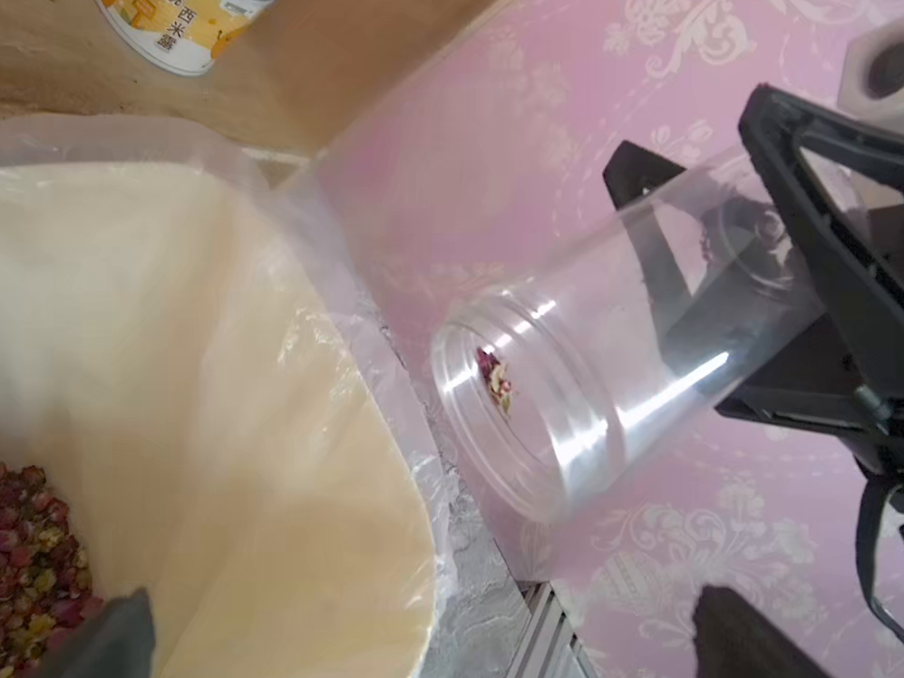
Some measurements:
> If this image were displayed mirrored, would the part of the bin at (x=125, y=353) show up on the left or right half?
right
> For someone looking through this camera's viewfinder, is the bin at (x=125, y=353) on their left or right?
left
